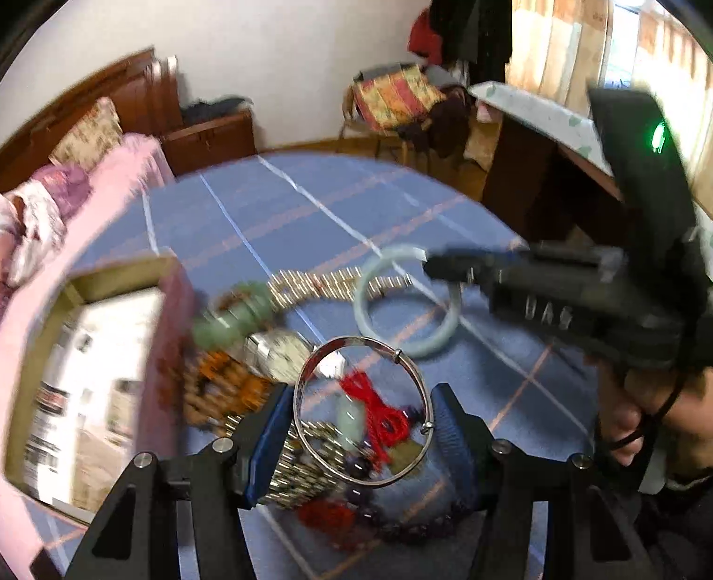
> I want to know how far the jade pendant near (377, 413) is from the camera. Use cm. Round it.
14cm
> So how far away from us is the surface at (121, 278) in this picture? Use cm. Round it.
19cm
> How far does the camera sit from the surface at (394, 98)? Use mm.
1208mm
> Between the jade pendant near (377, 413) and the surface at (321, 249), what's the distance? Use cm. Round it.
16cm
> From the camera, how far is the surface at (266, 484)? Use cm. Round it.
7cm
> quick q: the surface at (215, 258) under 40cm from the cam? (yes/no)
yes
